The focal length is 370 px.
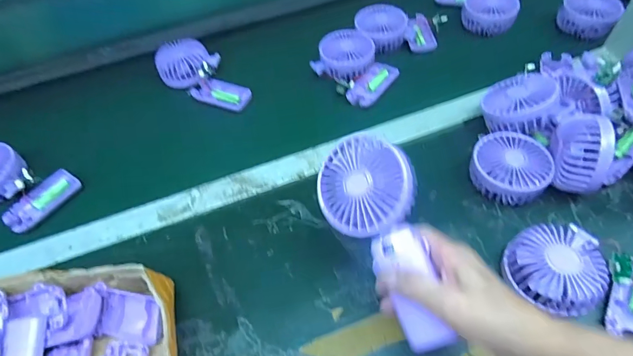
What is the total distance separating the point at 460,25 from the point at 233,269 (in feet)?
1.909

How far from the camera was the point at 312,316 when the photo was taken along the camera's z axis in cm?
39.0

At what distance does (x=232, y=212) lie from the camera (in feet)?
1.576

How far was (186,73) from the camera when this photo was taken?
24.59 inches

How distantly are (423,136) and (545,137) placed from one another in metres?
0.152

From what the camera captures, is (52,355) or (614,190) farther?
(614,190)

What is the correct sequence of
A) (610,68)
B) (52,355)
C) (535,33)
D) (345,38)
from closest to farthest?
1. (52,355)
2. (610,68)
3. (345,38)
4. (535,33)

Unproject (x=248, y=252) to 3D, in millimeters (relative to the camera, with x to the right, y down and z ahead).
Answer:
(-81, 88, 444)

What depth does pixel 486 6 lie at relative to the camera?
0.640 m

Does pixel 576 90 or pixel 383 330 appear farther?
pixel 576 90

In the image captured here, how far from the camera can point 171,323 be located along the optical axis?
347mm

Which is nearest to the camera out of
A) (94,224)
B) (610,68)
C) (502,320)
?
(502,320)

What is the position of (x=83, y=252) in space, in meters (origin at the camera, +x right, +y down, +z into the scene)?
(-0.288, 0.092, 0.462)

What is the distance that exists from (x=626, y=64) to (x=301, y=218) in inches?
20.55

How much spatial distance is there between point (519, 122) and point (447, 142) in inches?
3.71

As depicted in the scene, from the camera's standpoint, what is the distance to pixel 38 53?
1.053 meters

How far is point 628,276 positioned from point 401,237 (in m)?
0.246

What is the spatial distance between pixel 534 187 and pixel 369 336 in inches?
9.78

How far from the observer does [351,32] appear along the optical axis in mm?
630

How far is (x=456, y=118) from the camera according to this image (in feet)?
1.768

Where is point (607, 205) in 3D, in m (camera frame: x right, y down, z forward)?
(0.342, 0.032, 0.440)

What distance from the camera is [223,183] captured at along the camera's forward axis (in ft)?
1.642

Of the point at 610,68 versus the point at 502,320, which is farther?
the point at 610,68
